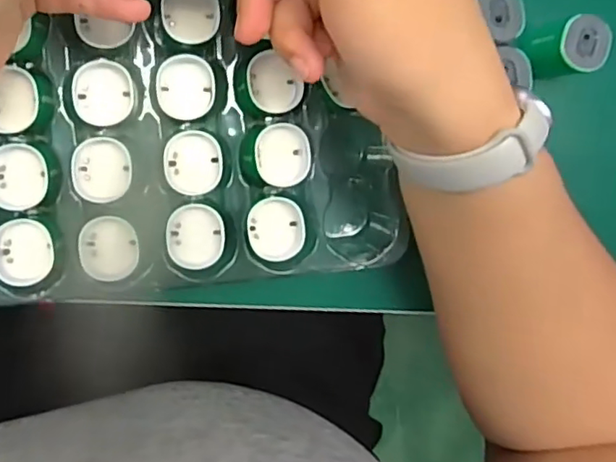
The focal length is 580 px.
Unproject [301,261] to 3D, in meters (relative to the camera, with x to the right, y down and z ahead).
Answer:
(-0.005, 0.013, 0.291)

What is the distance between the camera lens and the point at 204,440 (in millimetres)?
235

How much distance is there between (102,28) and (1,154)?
77mm

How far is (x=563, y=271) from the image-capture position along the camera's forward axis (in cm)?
27.1

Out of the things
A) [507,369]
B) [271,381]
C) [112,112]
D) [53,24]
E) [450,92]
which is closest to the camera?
[450,92]

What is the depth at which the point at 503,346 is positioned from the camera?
0.952ft

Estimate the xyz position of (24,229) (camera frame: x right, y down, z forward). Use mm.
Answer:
(-139, -1, 271)

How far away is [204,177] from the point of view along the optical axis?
28.1 centimetres

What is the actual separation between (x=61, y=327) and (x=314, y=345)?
0.249m

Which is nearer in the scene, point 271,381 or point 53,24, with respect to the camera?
point 53,24

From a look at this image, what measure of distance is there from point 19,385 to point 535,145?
0.516 metres

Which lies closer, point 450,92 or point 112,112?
point 450,92

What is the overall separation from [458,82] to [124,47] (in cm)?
15.2

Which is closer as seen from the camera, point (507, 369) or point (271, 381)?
point (507, 369)

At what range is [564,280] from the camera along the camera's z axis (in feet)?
0.888

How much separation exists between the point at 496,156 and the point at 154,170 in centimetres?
14.8

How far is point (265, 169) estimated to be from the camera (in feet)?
0.954

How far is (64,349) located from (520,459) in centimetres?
41.7

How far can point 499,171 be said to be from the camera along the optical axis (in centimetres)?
22.5

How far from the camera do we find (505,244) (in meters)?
0.258

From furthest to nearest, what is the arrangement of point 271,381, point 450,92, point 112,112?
point 271,381, point 112,112, point 450,92

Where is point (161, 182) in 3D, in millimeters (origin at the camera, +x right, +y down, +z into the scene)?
(-70, -24, 267)

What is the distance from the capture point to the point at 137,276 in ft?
0.891
